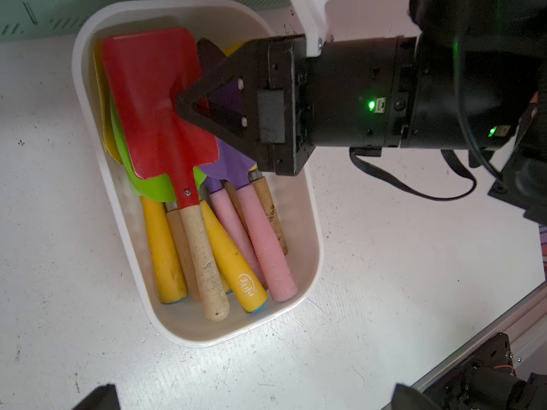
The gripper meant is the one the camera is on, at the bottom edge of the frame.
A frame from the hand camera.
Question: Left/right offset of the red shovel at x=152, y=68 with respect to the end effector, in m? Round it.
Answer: Approximately 0.07 m left.

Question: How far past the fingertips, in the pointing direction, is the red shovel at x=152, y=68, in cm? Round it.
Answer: Approximately 18 cm.

